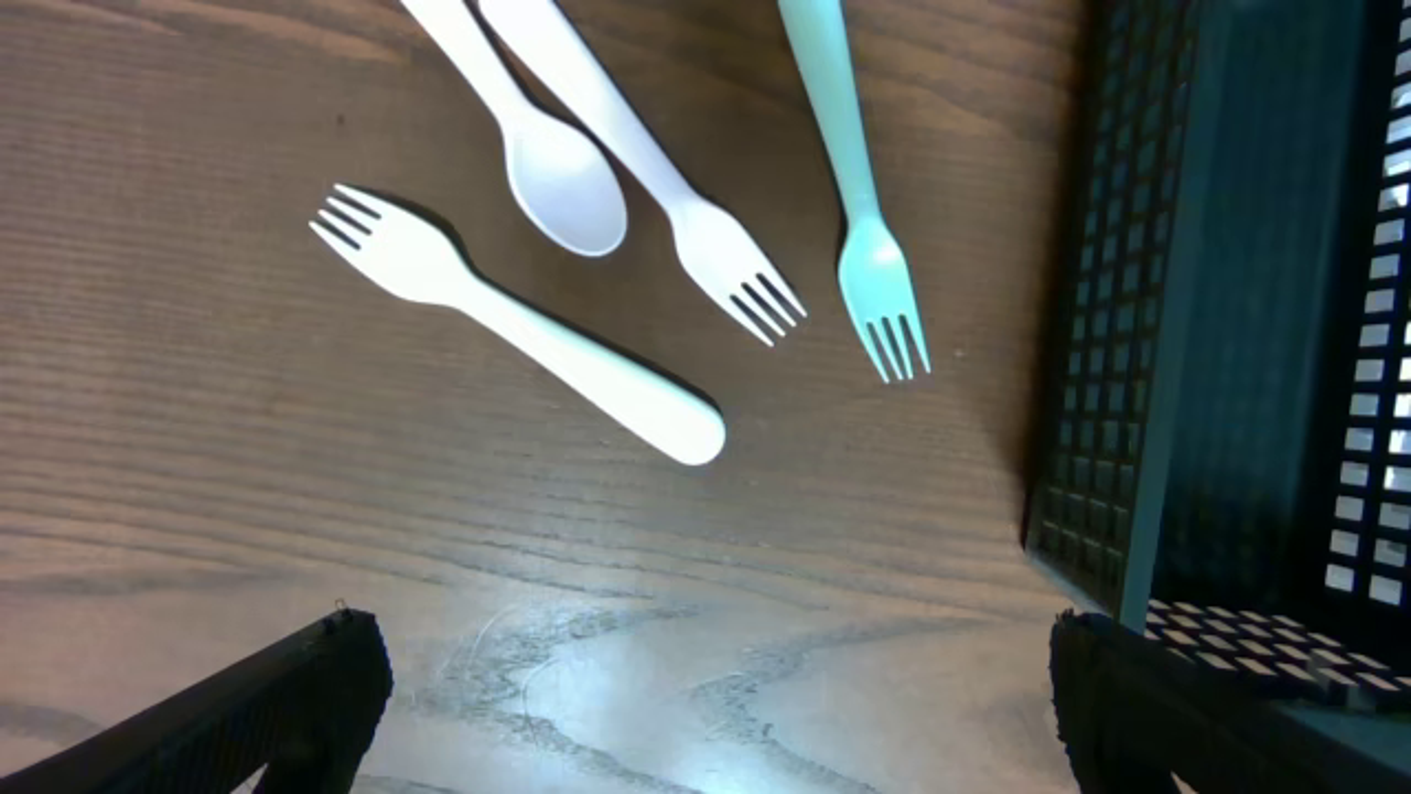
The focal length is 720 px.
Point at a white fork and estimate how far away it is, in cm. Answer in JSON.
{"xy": [389, 243], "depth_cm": 24.4}
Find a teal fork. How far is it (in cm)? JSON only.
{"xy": [874, 279], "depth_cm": 25.7}
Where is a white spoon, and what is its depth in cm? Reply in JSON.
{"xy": [565, 188], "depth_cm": 24.8}
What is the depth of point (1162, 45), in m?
0.211
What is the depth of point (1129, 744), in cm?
7.9
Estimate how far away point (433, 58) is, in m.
0.246
